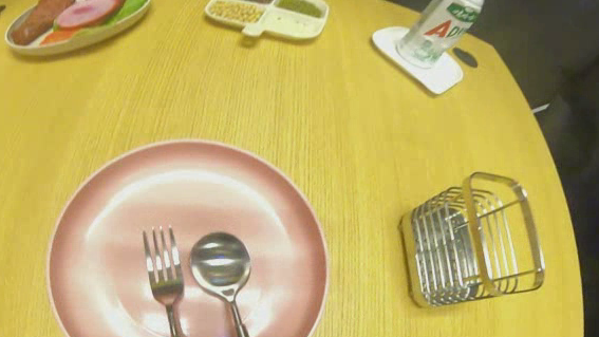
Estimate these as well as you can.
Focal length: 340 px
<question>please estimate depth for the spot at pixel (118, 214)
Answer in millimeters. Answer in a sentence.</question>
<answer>From the viewpoint of this photo, the spot at pixel (118, 214) is 232 millimeters away.</answer>
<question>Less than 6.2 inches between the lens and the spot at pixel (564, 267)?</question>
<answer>no</answer>
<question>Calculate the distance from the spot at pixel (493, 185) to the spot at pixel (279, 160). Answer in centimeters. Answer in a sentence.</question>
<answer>Between the spot at pixel (493, 185) and the spot at pixel (279, 160), the distance is 28.1 centimeters.</answer>
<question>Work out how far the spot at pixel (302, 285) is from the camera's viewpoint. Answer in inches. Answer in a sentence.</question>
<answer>The estimated depth of the spot at pixel (302, 285) from the camera is 9.4 inches.</answer>
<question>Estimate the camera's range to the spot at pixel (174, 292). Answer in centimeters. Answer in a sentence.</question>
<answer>The spot at pixel (174, 292) sits 21.2 centimeters from the camera.</answer>
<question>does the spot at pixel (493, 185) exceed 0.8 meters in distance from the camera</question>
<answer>no</answer>
